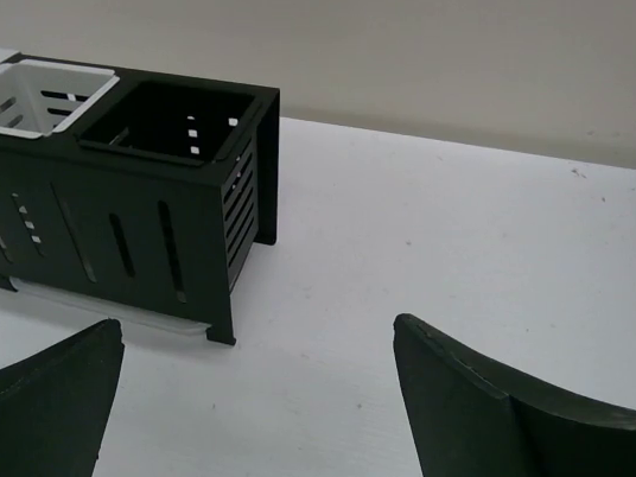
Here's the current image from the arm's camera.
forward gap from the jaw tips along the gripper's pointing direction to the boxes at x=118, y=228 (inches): 3.9
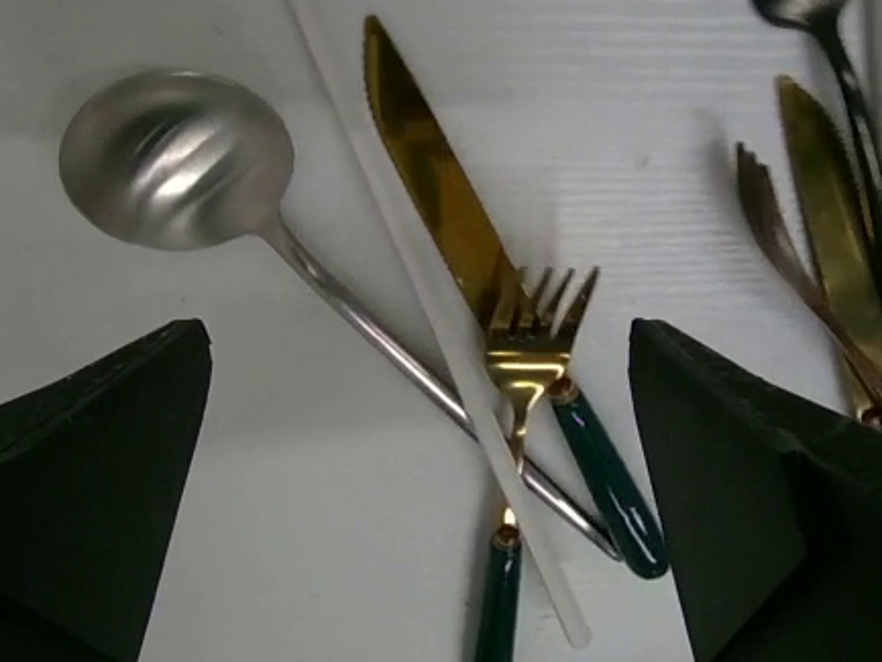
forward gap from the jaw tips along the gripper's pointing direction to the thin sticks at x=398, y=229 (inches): 2.1
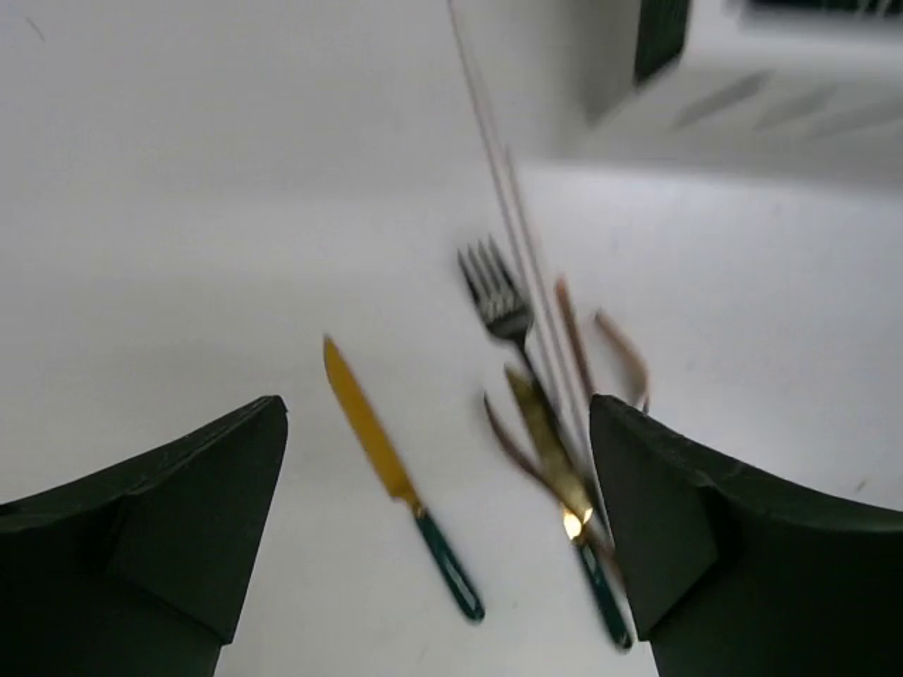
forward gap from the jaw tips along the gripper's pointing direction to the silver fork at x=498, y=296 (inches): 5.1
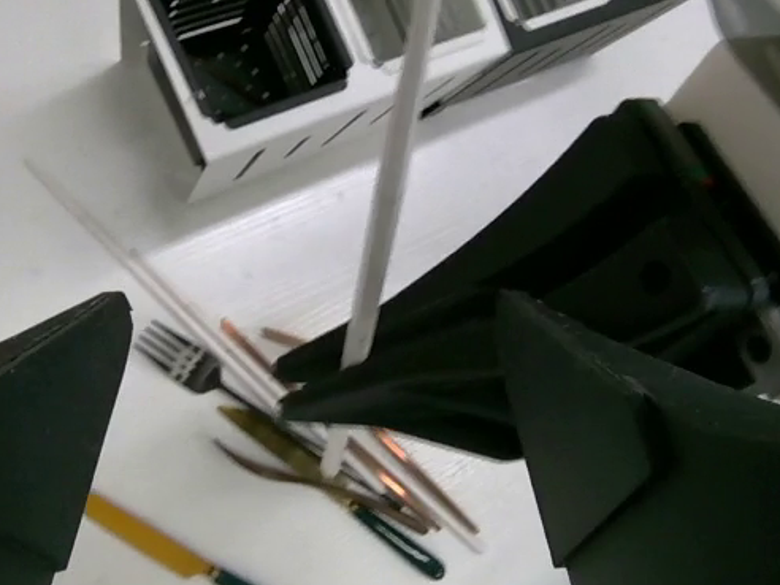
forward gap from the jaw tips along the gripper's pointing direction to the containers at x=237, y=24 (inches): 10.6
